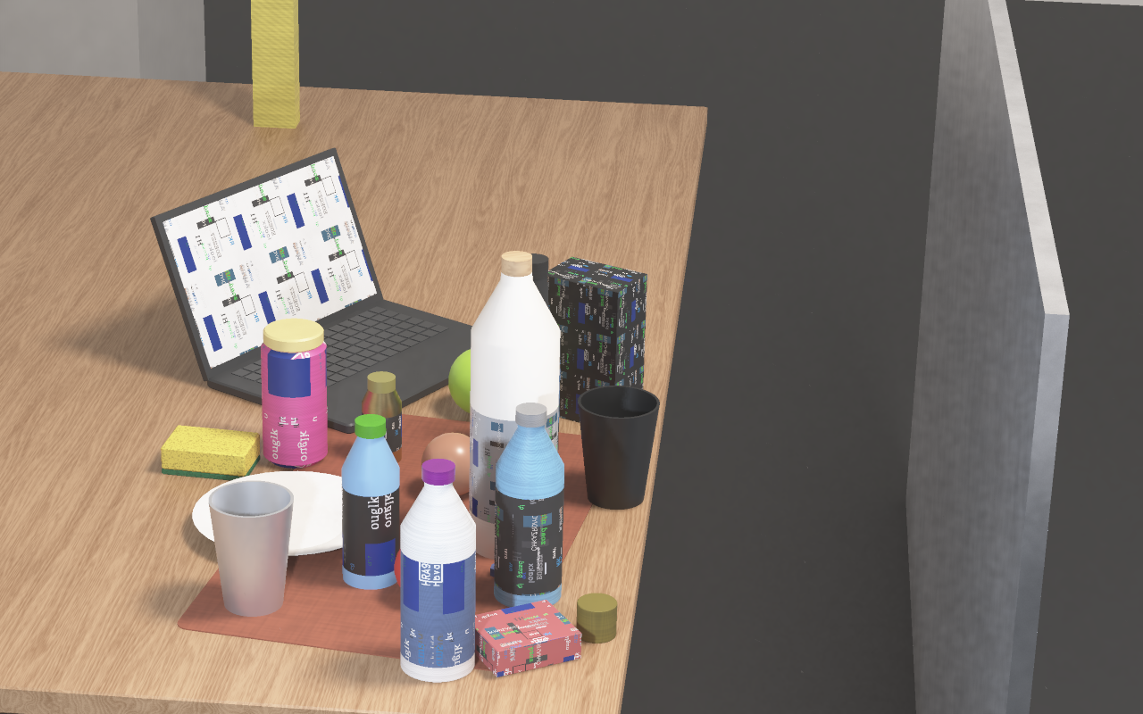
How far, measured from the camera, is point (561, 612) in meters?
2.671

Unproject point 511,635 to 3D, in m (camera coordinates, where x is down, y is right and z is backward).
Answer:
(0.259, -0.056, -2.567)

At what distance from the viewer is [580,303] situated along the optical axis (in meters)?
3.029

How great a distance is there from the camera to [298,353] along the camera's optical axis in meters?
2.902

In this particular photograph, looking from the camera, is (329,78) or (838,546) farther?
(329,78)

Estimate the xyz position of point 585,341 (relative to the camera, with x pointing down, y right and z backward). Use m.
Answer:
(-0.017, 0.015, -3.043)

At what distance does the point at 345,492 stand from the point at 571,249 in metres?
0.980

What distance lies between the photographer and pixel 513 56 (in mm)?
6607

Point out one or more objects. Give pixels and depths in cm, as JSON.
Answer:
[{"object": "cup", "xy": [252, 544], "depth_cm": 260.6}, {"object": "bottle", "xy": [438, 580], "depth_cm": 249.7}]

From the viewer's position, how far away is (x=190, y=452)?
2.919 m

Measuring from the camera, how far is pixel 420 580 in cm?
250.1

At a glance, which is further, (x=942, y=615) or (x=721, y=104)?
(x=721, y=104)

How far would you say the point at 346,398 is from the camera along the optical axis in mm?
3099

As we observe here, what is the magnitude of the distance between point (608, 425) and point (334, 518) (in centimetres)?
29.8

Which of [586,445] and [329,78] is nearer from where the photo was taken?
[586,445]

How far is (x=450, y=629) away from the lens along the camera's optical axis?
2.520 metres

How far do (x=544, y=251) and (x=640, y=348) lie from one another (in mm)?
533

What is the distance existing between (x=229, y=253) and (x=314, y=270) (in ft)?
0.449
